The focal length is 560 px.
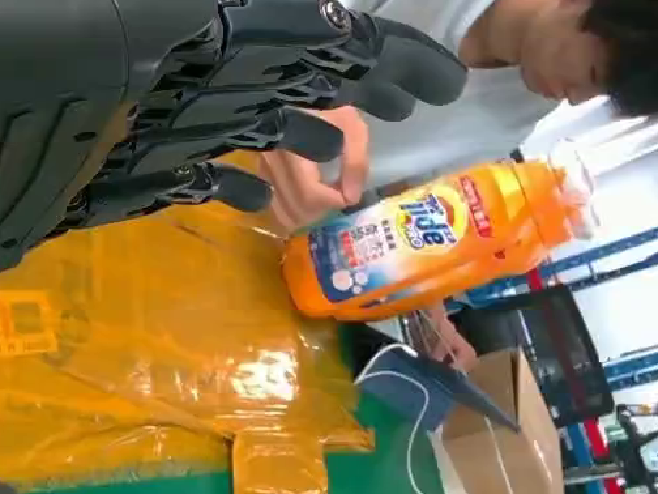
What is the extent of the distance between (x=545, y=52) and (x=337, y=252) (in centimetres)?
33.5

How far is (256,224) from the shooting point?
486mm

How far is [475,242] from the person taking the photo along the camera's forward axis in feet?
1.542

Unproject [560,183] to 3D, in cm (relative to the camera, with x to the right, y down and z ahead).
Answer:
(18.7, -5.1, 45.3)

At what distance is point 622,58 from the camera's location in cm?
55.2

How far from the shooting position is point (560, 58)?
596 millimetres

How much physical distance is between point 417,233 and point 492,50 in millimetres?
318

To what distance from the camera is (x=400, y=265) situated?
0.474 metres

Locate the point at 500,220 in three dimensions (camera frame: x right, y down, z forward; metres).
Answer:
(0.141, -0.022, 0.463)

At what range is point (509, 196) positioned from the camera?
46.0 cm

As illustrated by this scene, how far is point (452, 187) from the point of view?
473 millimetres

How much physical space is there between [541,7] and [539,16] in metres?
0.010

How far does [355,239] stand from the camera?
481mm

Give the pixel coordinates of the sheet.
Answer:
[157,348]
